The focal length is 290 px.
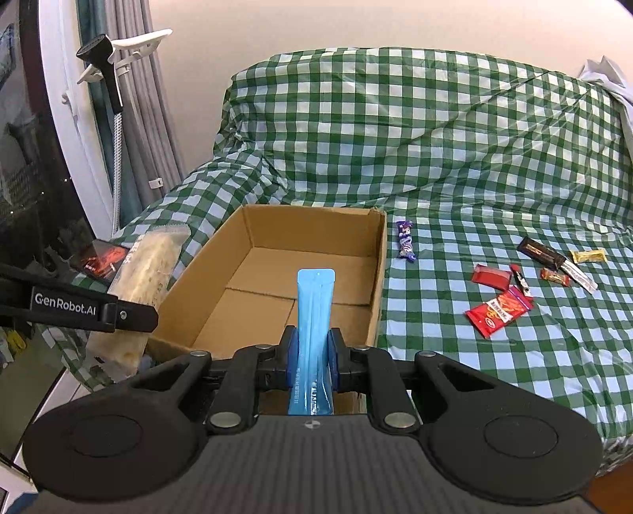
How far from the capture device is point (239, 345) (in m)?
0.42

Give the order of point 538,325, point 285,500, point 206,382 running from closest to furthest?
1. point 285,500
2. point 206,382
3. point 538,325

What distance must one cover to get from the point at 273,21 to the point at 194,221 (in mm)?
711

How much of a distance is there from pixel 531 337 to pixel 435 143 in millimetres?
505

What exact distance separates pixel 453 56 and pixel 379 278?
0.65m

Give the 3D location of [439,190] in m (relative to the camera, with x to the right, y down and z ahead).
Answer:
(0.322, -0.189, 0.691)

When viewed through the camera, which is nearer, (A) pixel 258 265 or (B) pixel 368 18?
(A) pixel 258 265

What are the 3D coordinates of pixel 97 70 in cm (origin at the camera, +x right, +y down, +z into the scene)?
(-62.8, -56.8, 54.4)

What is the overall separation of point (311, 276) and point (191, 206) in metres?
0.45

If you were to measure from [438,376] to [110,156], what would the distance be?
1.09m

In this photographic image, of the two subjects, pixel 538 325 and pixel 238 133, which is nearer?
pixel 538 325

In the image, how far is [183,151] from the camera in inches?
41.55

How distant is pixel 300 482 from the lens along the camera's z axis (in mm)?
40

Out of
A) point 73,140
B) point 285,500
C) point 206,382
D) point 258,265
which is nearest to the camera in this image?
point 285,500

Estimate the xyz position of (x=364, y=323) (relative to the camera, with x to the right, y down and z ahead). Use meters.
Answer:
(0.077, 0.089, 0.439)

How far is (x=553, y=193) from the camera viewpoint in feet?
1.96

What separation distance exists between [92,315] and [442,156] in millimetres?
749

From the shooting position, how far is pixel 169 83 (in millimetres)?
877

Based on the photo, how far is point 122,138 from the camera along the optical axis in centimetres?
70.8

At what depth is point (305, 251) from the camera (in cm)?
59.5

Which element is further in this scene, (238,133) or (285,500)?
(238,133)

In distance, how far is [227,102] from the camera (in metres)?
0.75

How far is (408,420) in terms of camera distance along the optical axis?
0.06 m
